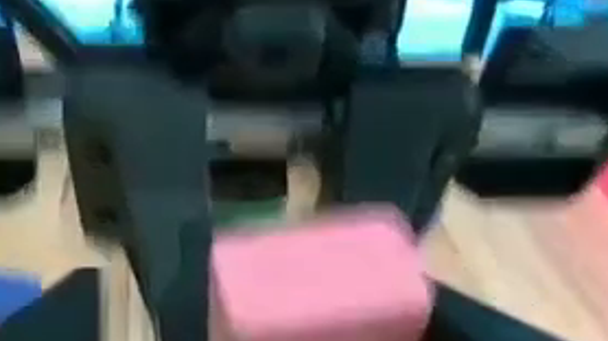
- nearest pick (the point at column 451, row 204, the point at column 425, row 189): The point at column 425, row 189
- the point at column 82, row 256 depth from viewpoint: 14.4 inches
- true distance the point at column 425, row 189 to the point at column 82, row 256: 9.9 inches
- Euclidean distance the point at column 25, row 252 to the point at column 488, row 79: 10.6 inches
